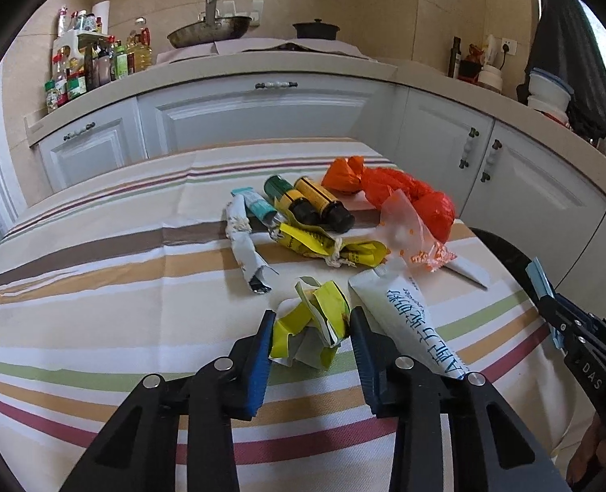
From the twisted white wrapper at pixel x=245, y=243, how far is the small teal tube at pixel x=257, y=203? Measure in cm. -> 5.9
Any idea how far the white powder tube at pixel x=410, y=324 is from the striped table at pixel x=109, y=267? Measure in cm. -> 22.9
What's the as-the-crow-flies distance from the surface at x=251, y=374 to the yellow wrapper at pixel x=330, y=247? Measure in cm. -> 11.3
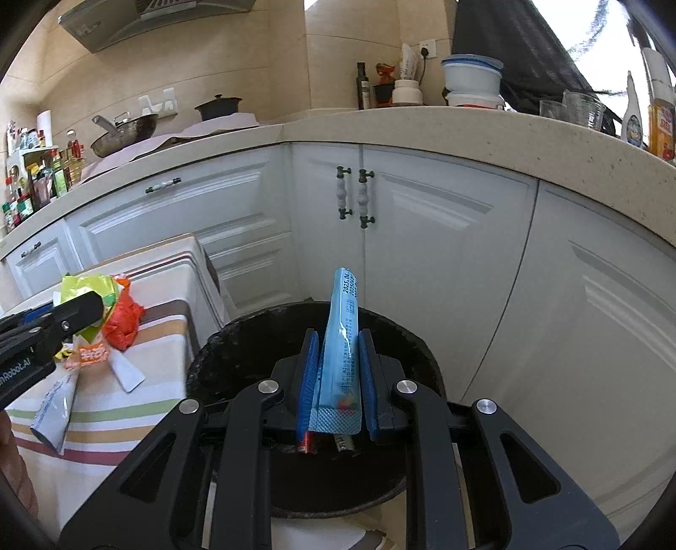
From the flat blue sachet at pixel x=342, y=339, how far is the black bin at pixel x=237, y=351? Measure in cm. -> 24.2
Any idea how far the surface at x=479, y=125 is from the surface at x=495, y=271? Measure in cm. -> 18.2
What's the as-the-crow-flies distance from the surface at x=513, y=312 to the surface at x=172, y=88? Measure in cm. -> 140.2
